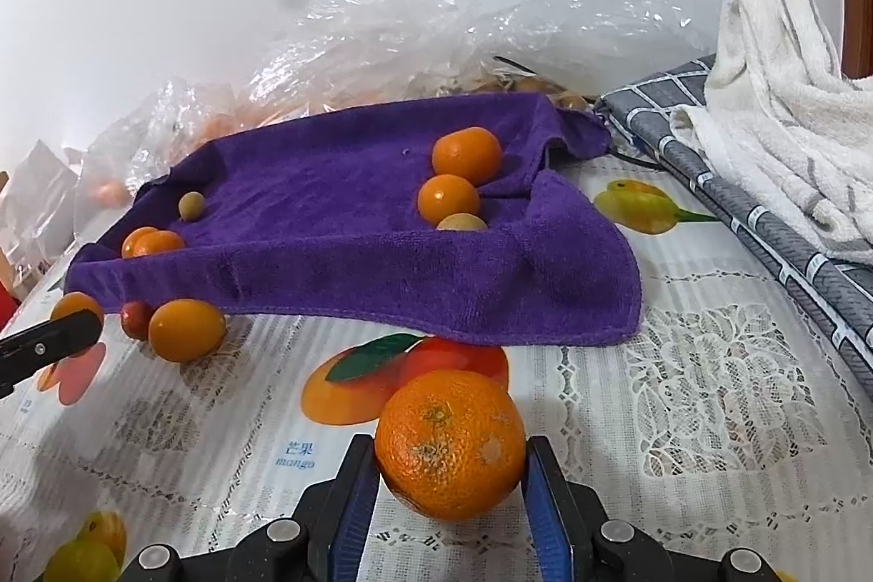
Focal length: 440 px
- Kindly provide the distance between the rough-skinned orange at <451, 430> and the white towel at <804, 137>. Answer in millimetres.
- 229 millimetres.
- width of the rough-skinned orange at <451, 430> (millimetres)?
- 38 millimetres.
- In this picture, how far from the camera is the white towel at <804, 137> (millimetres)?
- 156 millimetres.
